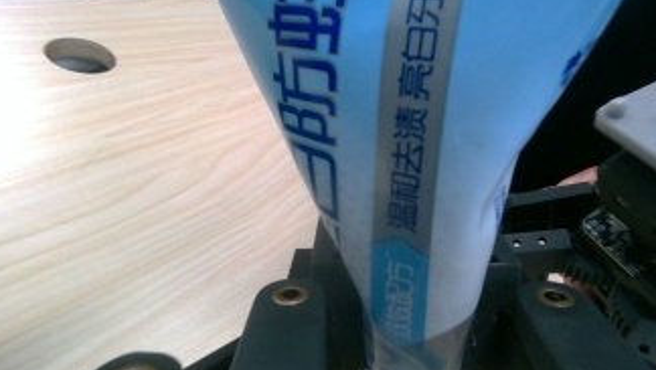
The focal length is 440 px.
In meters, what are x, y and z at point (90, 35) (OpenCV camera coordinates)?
(-0.205, -0.130, 0.398)

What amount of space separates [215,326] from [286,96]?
0.220 m

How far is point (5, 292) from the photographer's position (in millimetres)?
226

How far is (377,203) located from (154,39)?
0.430 m

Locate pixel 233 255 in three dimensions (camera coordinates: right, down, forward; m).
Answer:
(-0.061, 0.047, 0.293)

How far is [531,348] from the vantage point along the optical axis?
2.56 inches

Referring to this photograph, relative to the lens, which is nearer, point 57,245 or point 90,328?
point 90,328

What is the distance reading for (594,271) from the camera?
0.539 ft

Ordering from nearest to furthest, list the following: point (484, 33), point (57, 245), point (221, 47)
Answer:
point (484, 33) < point (57, 245) < point (221, 47)

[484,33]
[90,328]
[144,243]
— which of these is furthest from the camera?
[144,243]

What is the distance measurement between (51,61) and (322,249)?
361 millimetres

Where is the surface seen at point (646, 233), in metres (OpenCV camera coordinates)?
(0.112, 0.017, 0.146)

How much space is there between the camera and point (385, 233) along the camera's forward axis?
2.59 inches

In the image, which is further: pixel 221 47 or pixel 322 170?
pixel 221 47

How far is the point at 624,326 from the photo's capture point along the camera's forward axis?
14.7cm

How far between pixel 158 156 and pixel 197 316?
13.1 centimetres

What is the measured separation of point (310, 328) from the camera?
0.215 feet

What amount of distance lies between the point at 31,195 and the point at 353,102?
10.84 inches

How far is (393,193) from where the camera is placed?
2.45 inches

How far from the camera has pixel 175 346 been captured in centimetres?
23.7

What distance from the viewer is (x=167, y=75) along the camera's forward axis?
0.400 metres

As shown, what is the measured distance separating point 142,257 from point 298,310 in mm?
224

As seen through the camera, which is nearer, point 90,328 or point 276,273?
point 90,328
